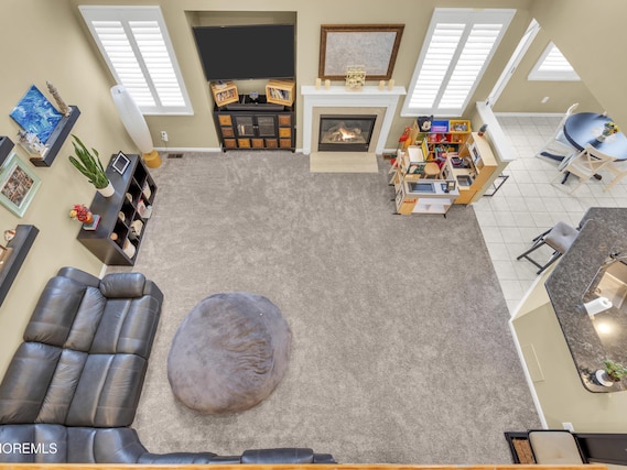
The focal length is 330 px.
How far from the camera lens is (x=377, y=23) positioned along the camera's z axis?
152 inches

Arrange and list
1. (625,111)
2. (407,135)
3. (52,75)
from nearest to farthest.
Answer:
1. (625,111)
2. (52,75)
3. (407,135)

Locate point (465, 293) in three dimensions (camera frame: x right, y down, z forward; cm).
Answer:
(189, 73, 421)

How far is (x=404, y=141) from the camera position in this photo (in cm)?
510

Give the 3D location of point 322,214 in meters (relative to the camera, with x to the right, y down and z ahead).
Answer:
(0.12, -0.30, 4.81)

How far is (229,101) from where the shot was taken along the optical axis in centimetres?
476

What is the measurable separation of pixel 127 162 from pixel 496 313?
505 centimetres

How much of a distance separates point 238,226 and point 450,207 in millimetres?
3096

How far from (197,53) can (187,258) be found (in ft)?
8.60

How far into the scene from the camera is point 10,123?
9.68ft

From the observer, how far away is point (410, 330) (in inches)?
155

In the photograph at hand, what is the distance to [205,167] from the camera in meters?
5.23

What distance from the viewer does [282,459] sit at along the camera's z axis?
103 inches

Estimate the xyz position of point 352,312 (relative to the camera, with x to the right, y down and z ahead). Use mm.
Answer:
(460, 934, 4027)

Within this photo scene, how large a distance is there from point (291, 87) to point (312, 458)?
4288 millimetres

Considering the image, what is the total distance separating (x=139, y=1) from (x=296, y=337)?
414 cm

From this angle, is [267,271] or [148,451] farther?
[267,271]

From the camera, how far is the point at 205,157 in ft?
17.6

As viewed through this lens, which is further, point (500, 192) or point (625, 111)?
point (500, 192)

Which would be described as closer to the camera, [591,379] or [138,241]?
[591,379]

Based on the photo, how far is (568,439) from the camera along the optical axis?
2987 mm

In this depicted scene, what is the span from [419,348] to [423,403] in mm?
567

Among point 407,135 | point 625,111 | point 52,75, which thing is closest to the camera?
point 625,111
